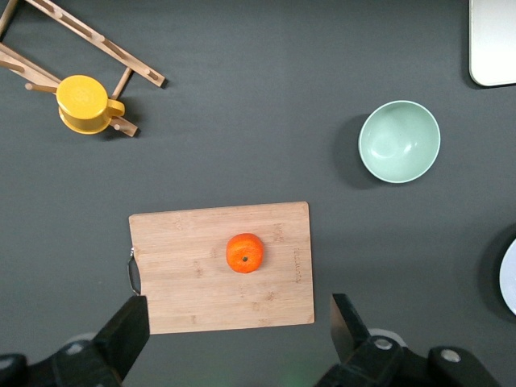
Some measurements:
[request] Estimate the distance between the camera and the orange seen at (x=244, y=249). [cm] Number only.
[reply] 52.6
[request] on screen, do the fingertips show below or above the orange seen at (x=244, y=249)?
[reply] Below.
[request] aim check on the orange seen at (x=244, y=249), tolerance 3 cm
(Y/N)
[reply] N.
